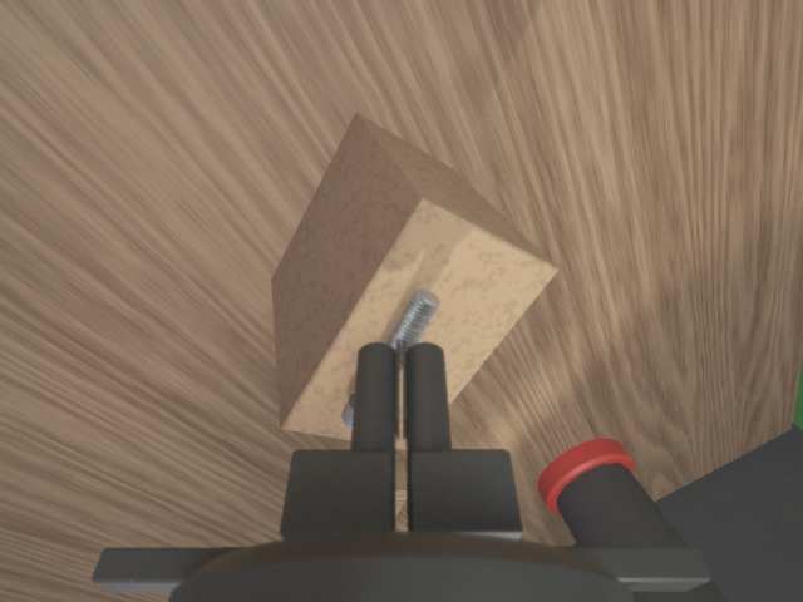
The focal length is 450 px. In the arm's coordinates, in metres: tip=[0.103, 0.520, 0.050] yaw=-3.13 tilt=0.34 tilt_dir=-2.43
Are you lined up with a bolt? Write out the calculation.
Bolt: at (405, 330)
Where the gripper would land: (387, 318)
Error right in the picture ≈ 0.003 m
Error up in the picture ≈ 0.001 m
Picture right, in the arm's axes = (cos(yaw), sin(yaw)) = (cos(-3.13), sin(-3.13)) = (-1.000, -0.012)
Picture up, in the arm's axes = (-sin(yaw), cos(yaw)) = (0.012, -1.000)
Move = error right × picture right + error up × picture up = 0.003 × (-1.000, -0.012) + 0.001 × (0.012, -1.000) = (-0.003, -0.001) m
New position = tip + move = (0.103, 0.520) + (-0.003, -0.001) = (0.100, 0.519) m
Distance to move = √((-0.003)² + (-0.001)²) = 0.003 m
Lined up (within 0.02 m)? 0.003 < 0.02, so yes
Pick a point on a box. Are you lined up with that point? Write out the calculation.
Box: at (379, 267)
Where the gripper would land: (387, 318)
Error right in the picture ≈ -0.002 m
Error up in the picture ≈ 0.017 m
Picture right, in the arm's axes = (cos(yaw), sin(yaw)) = (cos(-3.13), sin(-3.13)) = (-1.000, -0.012)
Picture up, in the arm's axes = (-sin(yaw), cos(yaw)) = (0.012, -1.000)
Move = error right × picture right + error up × picture up = -0.002 × (-1.000, -0.012) + 0.017 × (0.012, -1.000) = (0.002, -0.017) m
New position = tip + move = (0.103, 0.520) + (0.002, -0.017) = (0.105, 0.503) m
Distance to move = √(0.002² + (-0.017)²) = 0.017 m
Lined up (within 0.02 m)? 0.017 < 0.02, so yes
